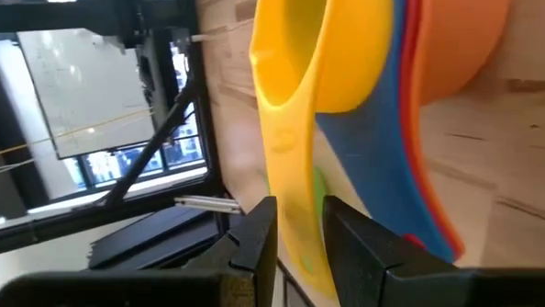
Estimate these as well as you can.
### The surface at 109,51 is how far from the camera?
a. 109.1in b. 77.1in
a

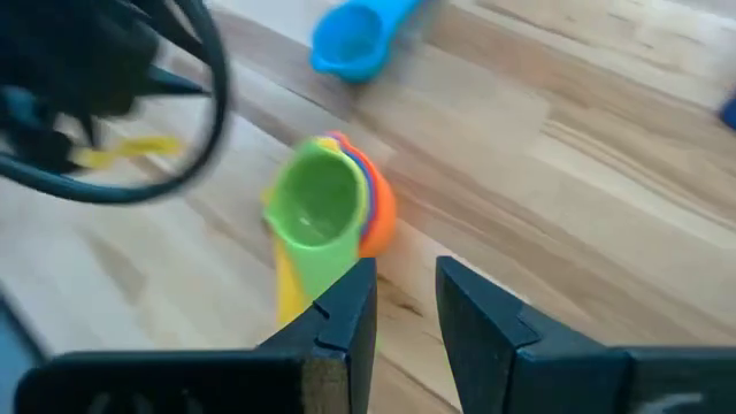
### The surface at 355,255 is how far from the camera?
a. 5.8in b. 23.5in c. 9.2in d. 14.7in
c

